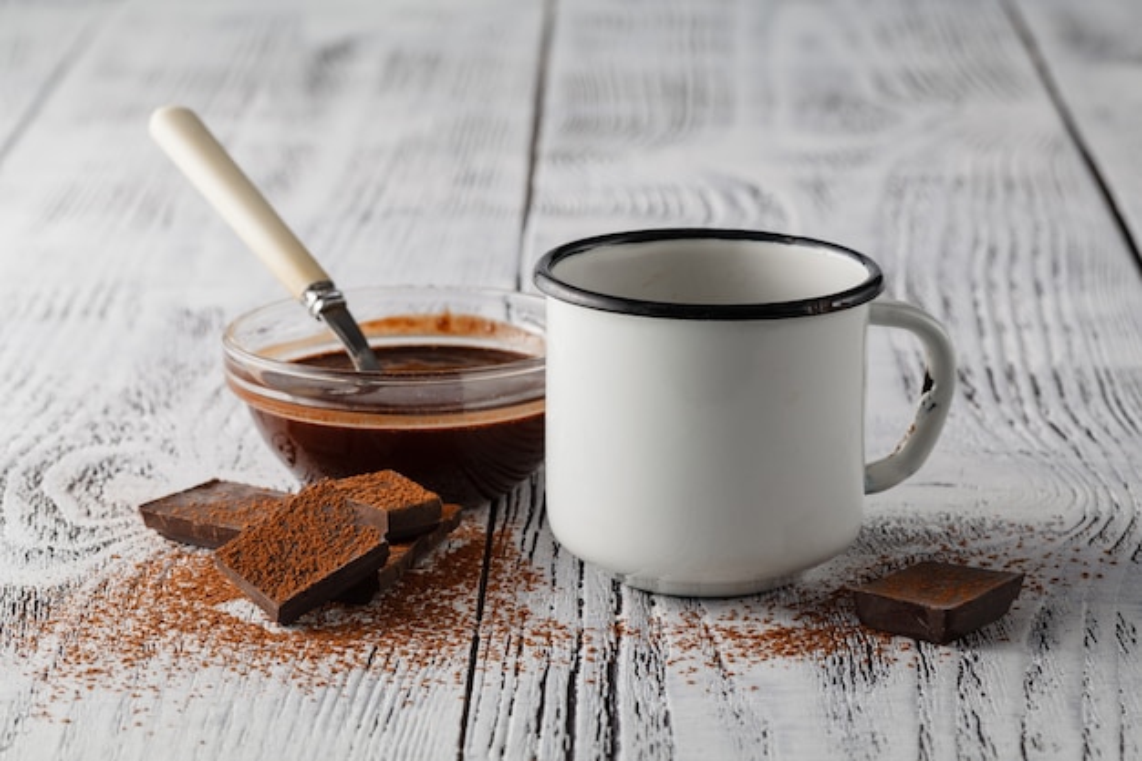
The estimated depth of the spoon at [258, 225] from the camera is 76.5 centimeters.
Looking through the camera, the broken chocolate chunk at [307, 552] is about 65.4 centimeters away.
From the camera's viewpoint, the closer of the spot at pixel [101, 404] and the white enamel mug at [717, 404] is the white enamel mug at [717, 404].
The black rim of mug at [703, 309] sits 62.4 centimeters from the camera.
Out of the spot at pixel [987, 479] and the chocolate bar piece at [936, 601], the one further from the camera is the spot at pixel [987, 479].
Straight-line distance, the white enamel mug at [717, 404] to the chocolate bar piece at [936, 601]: 7.3 centimeters.
